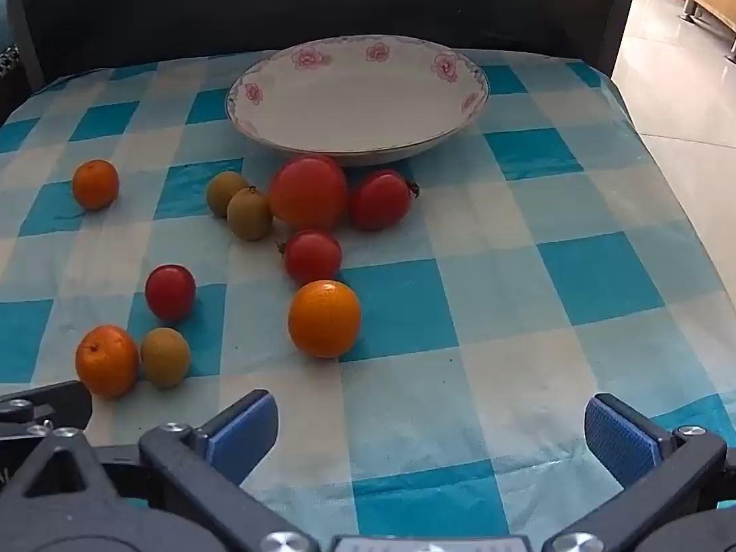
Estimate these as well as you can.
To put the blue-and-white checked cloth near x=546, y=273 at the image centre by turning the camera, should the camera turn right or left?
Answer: right
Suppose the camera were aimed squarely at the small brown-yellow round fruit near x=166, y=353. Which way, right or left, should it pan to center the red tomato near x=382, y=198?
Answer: right
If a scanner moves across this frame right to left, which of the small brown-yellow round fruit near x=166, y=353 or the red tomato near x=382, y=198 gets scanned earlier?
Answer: the red tomato
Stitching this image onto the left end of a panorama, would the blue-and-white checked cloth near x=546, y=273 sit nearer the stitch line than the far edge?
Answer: yes
